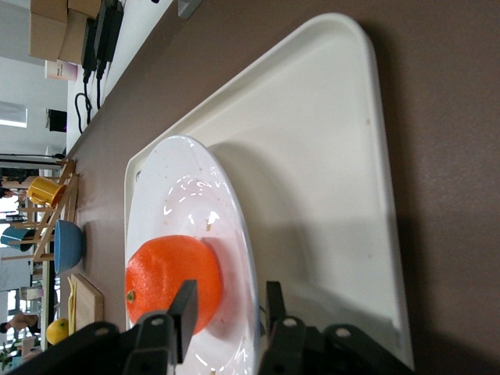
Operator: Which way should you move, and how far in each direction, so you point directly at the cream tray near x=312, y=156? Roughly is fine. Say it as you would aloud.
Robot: Right forty-five millimetres, then up seventy-seven millimetres
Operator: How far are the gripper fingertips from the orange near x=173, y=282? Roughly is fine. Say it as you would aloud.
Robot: Forty-nine millimetres
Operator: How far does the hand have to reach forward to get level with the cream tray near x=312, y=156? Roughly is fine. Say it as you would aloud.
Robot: Thirteen millimetres
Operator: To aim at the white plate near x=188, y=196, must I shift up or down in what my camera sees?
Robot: Up
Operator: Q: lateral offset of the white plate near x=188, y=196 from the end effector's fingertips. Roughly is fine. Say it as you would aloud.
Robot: Left forty-two millimetres
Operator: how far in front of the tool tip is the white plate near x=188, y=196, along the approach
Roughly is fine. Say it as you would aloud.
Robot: Ninety-eight millimetres
